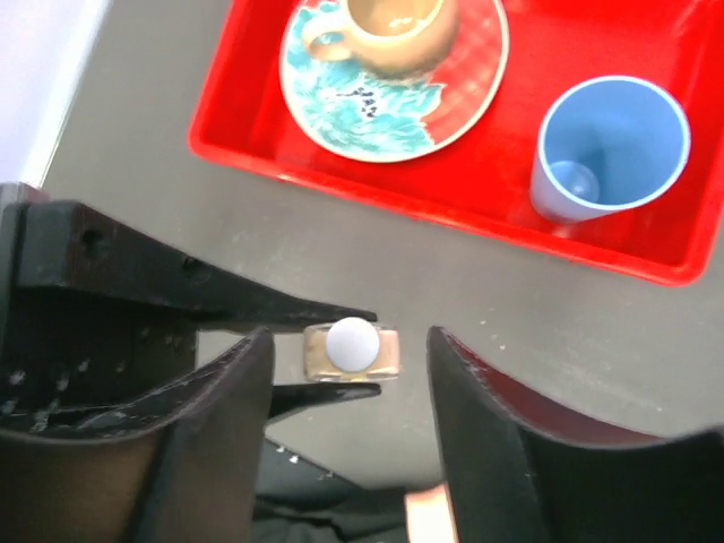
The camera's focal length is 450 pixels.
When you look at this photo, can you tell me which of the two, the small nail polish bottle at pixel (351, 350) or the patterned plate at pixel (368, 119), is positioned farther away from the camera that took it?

patterned plate

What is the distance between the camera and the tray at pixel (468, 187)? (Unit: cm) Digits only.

42.5

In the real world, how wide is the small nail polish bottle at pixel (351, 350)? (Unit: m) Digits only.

0.022

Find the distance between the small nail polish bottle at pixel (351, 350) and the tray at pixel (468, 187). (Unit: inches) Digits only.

12.4

